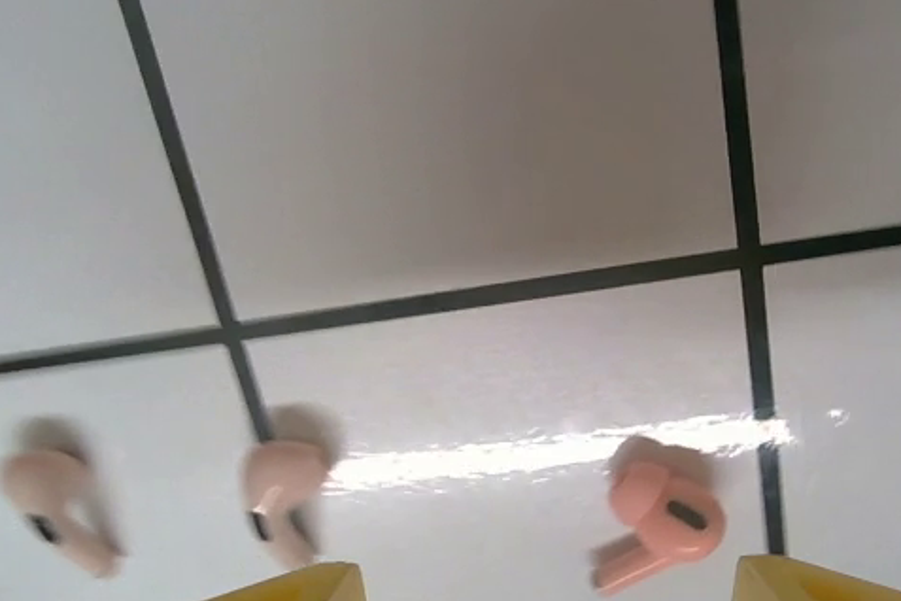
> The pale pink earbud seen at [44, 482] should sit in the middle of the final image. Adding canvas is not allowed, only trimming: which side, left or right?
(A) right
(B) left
A
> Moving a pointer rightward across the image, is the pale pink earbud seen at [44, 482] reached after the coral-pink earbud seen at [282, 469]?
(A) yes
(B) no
B
